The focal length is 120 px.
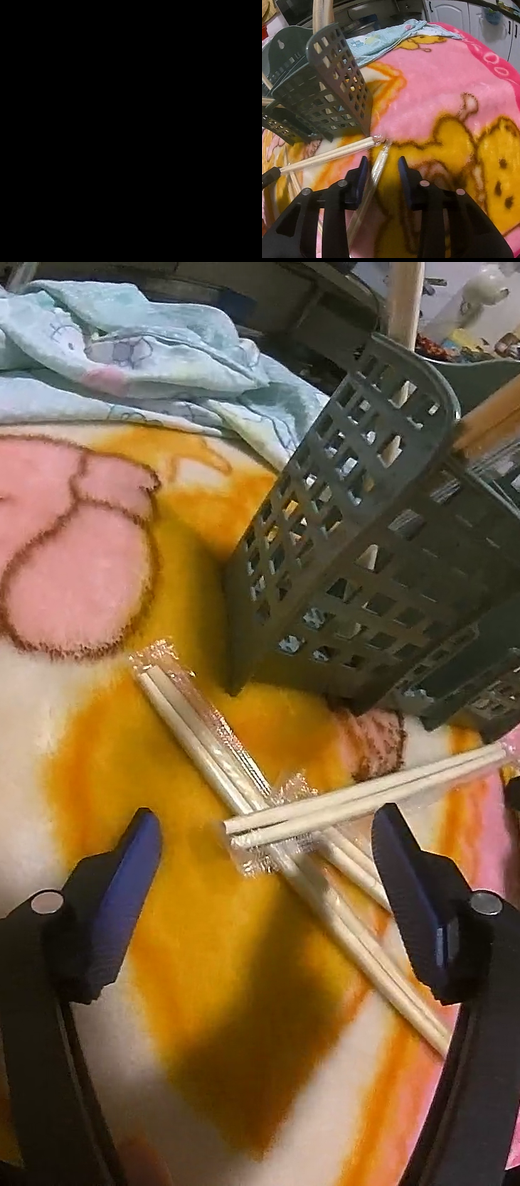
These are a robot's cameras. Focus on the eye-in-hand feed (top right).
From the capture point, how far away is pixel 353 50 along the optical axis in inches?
10.20

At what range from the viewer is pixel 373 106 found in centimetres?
16.6

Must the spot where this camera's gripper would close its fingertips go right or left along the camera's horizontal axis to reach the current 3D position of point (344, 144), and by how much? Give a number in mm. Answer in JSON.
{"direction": "left", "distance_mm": 53}

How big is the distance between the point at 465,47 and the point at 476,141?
0.230m

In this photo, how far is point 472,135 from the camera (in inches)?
4.45

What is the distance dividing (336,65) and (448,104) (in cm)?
12.3

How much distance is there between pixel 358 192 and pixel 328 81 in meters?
0.081

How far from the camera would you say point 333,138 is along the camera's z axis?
0.512 ft

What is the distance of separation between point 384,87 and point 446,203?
6.63 inches

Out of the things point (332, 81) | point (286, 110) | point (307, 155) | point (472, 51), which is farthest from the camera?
point (472, 51)

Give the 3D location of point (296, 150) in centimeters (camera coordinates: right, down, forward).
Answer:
(-16.6, 3.9, 16.6)

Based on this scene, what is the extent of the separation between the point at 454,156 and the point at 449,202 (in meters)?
0.056

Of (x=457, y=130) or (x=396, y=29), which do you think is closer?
(x=457, y=130)

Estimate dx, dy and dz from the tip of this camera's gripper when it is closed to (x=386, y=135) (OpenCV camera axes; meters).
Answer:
(0.003, -0.030, 0.008)

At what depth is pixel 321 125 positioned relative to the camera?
0.127 meters

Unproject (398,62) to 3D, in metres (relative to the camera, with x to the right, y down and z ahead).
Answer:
(0.017, -0.128, 0.209)

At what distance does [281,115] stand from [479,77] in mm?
294

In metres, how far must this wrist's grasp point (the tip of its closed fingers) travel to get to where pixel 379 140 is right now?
0.026

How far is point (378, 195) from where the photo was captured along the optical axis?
108 mm

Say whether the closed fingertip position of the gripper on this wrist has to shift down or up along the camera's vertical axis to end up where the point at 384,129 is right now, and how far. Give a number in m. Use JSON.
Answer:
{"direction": "up", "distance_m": 0.038}

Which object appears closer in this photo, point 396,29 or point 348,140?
point 348,140

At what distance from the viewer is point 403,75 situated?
184mm

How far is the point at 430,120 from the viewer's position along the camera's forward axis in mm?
130

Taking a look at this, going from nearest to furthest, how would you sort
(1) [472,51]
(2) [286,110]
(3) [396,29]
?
(2) [286,110] → (1) [472,51] → (3) [396,29]

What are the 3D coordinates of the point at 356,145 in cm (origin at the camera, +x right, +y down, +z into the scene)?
(-4.0, 1.9, 13.7)

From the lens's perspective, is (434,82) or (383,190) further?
(434,82)

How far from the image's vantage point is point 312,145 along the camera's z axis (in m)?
0.161
